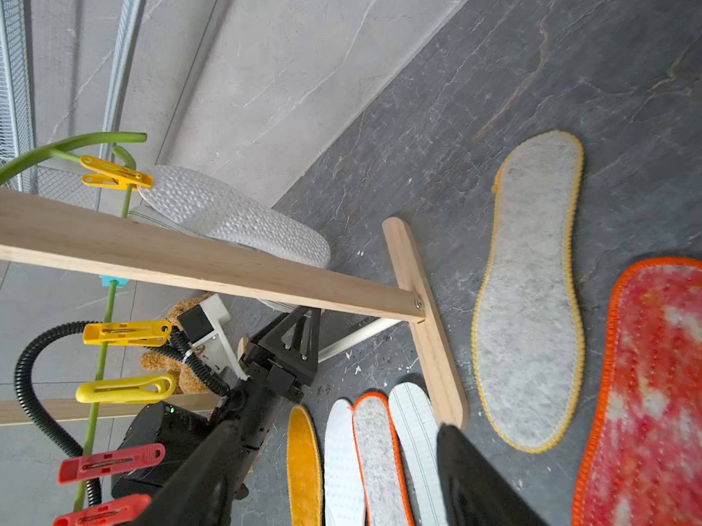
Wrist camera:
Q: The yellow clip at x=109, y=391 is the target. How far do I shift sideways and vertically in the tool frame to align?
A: 15.4 cm to the left, then 6.9 cm down.
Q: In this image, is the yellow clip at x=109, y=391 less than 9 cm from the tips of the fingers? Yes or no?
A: No.
